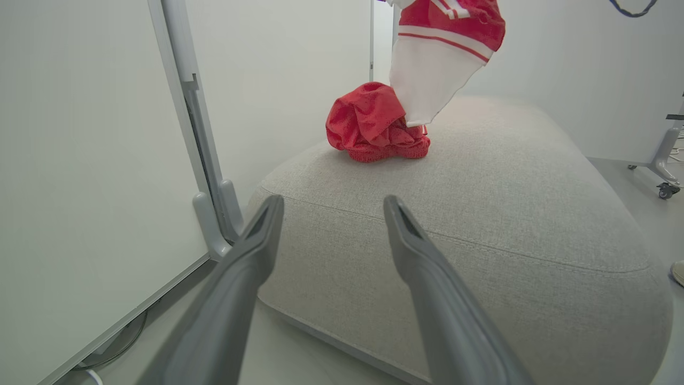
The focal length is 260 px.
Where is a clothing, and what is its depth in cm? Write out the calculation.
Location: (366, 130)
Endpoints: (373, 82), (380, 159)
Span in the image = √((380 - 373)² + (159 - 82)²) = 77 px
Real span ≈ 11.5 cm
Depth = focal length × real span / span in the image = 260 × 11.5 / 77 = 38.8 cm
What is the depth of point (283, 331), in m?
0.56
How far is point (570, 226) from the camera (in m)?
0.27
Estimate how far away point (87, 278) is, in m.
0.45
